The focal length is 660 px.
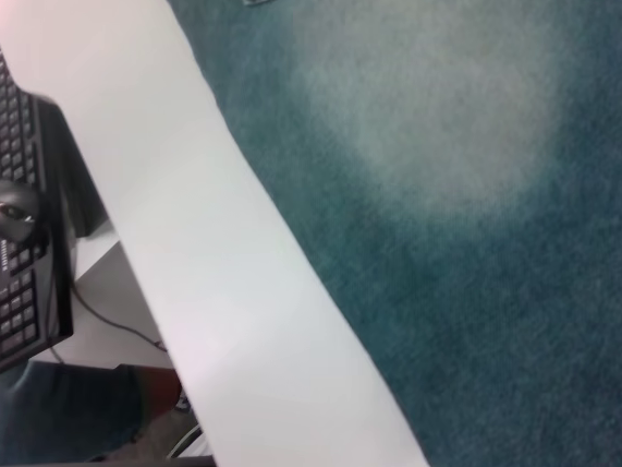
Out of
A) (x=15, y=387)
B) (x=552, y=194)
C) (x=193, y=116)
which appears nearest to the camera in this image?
(x=552, y=194)

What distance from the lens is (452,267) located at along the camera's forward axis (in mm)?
235

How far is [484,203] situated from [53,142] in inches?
23.61

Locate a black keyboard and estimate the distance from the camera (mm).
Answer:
(5, 315), 696 mm

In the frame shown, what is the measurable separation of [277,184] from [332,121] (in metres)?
0.037

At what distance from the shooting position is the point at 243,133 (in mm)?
307

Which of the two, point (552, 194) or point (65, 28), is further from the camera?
point (65, 28)

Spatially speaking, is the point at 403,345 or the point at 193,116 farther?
the point at 193,116

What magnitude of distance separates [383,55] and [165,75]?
0.133m

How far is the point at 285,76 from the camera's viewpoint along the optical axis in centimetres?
30.0

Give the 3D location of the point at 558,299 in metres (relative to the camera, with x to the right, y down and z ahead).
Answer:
(0.080, 0.021, 0.214)

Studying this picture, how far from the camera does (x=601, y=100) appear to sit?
0.221 m

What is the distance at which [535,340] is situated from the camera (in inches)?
8.45

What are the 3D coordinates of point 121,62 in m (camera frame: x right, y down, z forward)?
(-0.108, -0.097, 0.379)

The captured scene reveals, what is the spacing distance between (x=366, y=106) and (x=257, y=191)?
0.202 feet

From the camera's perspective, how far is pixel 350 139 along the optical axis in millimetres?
272

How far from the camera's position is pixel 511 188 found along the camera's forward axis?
0.755ft

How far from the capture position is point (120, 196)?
0.345m
